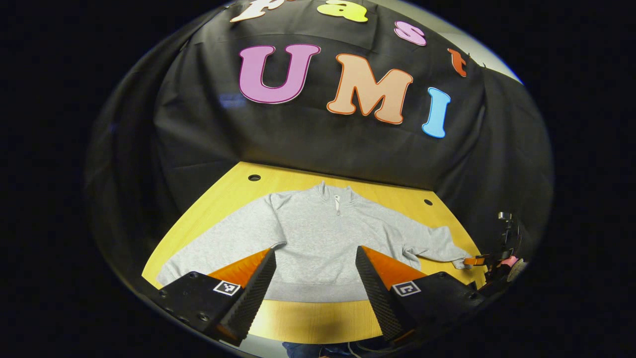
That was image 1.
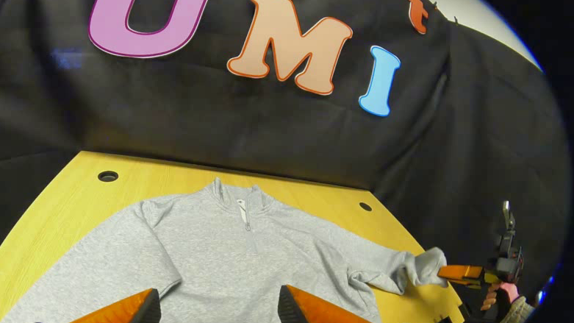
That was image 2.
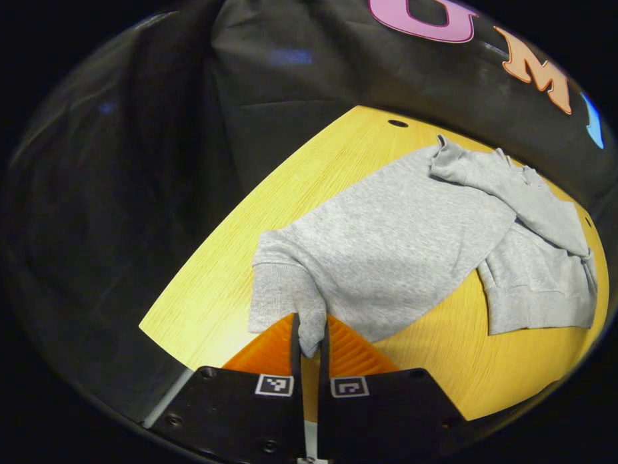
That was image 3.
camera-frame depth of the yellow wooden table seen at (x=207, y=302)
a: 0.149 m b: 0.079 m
a: 0.149 m
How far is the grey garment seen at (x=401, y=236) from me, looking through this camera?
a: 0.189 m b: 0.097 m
a: 0.189 m
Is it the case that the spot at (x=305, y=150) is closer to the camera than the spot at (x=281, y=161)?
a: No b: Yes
b: Yes
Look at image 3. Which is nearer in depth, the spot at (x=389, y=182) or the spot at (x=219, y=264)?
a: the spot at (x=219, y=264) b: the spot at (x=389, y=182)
a: the spot at (x=219, y=264)
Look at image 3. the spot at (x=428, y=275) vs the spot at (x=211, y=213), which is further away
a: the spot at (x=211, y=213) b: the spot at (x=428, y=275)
a: the spot at (x=211, y=213)
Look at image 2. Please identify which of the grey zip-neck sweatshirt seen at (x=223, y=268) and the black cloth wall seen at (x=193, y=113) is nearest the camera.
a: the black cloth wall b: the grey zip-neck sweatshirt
b: the grey zip-neck sweatshirt
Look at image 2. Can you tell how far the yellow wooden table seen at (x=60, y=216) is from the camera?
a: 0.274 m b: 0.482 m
a: 0.274 m
